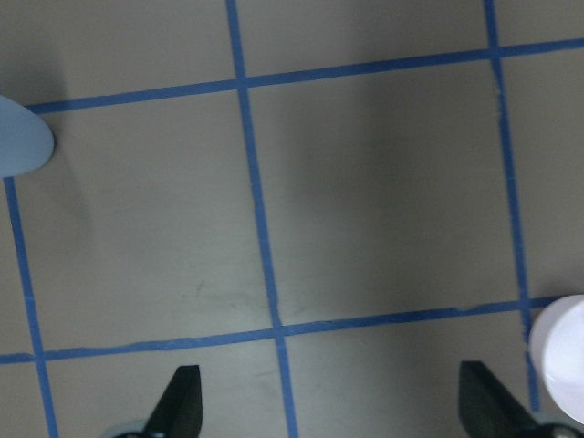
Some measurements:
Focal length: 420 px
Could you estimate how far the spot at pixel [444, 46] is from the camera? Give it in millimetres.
398
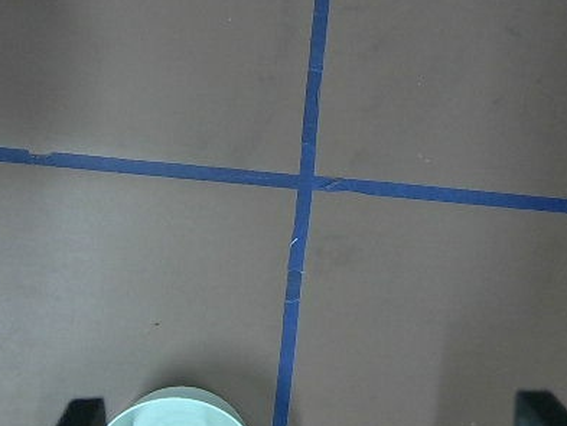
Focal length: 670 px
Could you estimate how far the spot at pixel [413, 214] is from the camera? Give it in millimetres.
471
